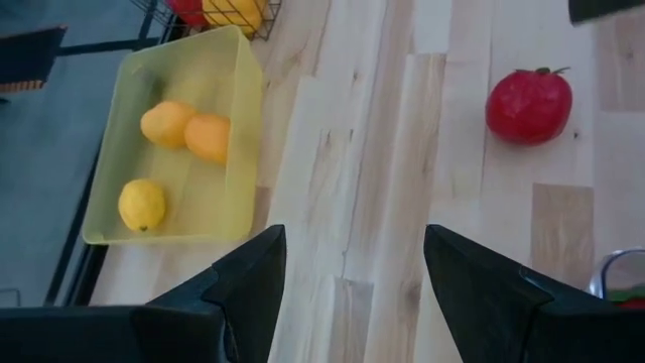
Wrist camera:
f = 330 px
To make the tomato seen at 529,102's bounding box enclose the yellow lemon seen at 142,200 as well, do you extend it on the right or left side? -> Left
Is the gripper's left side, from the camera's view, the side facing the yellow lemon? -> Yes
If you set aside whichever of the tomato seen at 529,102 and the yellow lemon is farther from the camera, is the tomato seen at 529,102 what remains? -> Yes
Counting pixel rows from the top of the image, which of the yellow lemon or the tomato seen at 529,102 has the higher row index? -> The yellow lemon
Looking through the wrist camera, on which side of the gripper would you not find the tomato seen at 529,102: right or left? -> Left
